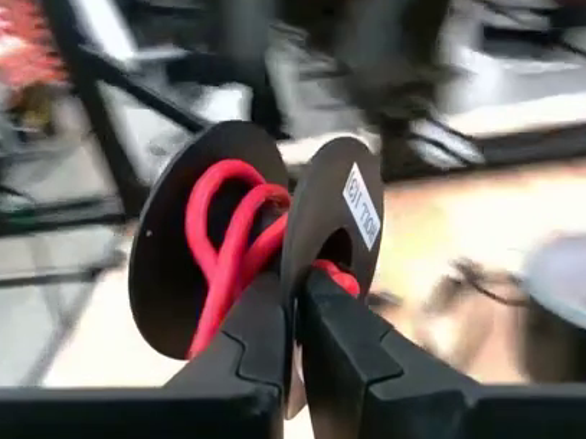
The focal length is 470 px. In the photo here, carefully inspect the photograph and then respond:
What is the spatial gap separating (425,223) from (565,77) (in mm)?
2760

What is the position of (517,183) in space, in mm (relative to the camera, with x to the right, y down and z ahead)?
(249, -41, 550)

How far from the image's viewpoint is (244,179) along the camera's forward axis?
0.13 meters

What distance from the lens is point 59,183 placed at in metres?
2.88

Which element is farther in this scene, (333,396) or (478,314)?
(478,314)

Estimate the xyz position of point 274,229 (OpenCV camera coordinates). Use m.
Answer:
(-0.005, 0.002, 0.113)

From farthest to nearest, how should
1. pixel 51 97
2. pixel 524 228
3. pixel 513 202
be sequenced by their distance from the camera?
1. pixel 51 97
2. pixel 513 202
3. pixel 524 228

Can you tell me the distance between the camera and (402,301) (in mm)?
423

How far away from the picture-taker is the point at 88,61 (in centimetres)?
52.7

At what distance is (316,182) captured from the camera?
4.25 inches

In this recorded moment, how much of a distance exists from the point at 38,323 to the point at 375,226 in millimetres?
1892

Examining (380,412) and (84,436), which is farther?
(380,412)

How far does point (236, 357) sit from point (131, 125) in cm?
58.5

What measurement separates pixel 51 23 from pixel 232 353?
0.57 meters

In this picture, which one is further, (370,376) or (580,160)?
(580,160)

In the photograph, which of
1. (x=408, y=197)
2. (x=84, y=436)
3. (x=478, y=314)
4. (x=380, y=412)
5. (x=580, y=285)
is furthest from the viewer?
(x=408, y=197)

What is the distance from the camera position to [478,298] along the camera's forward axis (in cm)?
40.7

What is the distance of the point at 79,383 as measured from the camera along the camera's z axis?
398mm

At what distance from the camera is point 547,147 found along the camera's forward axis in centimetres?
57.5

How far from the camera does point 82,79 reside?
0.54 meters

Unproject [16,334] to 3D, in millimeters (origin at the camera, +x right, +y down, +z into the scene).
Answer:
(-1048, 438, 1660)

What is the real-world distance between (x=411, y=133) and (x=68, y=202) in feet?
1.68

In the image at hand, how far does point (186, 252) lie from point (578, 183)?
1.728ft
